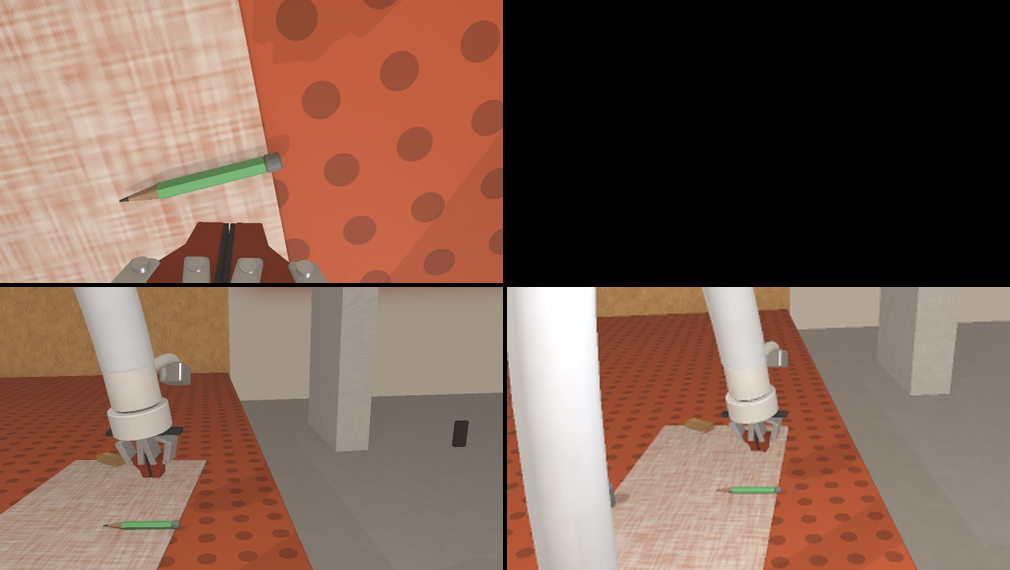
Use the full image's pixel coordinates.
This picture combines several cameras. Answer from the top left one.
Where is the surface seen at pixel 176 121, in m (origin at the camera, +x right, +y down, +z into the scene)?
(-0.039, -0.010, 0.161)

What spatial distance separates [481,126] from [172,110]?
6.62 inches

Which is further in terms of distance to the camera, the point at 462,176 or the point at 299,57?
the point at 462,176

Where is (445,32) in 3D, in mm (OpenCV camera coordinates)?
(97, -54, 156)

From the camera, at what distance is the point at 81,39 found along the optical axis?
147 millimetres

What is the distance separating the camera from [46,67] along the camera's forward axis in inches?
5.89

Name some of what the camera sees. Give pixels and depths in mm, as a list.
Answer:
- pencil [209,178]: 161 mm

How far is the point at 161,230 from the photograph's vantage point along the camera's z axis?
0.180m

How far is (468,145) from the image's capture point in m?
0.176

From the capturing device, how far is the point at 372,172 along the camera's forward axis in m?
0.178

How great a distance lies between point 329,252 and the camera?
193mm

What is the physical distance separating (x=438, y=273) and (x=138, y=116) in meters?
0.209

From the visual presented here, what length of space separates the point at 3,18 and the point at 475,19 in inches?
8.83

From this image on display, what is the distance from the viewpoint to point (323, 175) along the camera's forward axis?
177 millimetres

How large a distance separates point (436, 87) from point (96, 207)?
0.639 feet

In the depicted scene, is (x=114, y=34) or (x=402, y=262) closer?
(x=114, y=34)

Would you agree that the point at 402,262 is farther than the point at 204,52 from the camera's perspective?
Yes

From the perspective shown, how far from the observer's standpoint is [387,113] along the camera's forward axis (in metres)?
0.168
